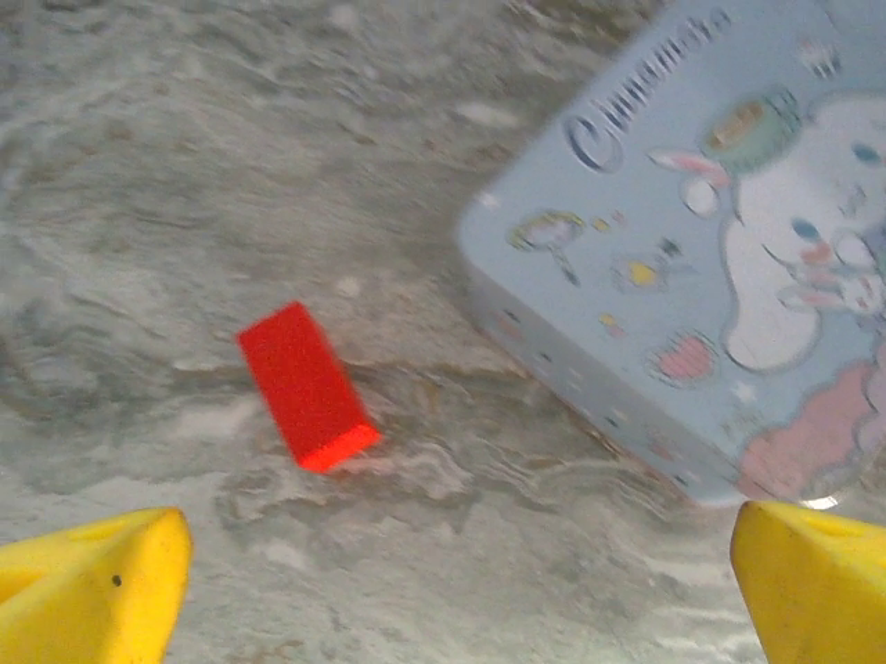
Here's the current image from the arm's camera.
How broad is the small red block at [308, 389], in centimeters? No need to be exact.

3 cm

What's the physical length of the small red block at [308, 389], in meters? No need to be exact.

0.06 m

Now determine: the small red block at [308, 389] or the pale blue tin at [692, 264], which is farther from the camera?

The small red block

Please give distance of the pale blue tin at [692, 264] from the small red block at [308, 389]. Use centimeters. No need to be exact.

14 cm

